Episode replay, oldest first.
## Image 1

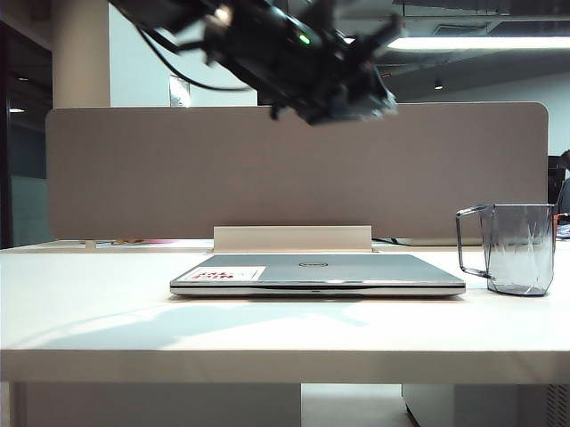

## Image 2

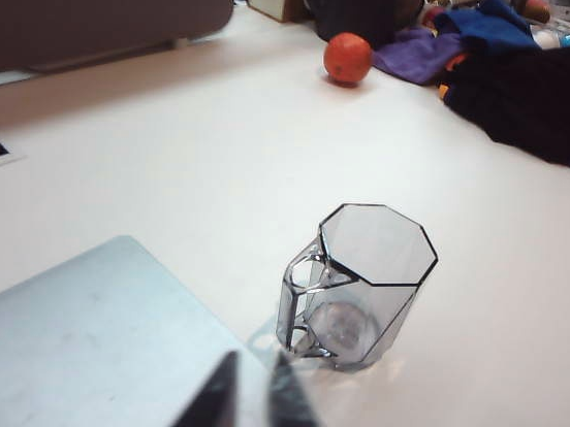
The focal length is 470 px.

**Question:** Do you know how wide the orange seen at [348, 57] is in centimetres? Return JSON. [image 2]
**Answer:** {"value_cm": 7.7}

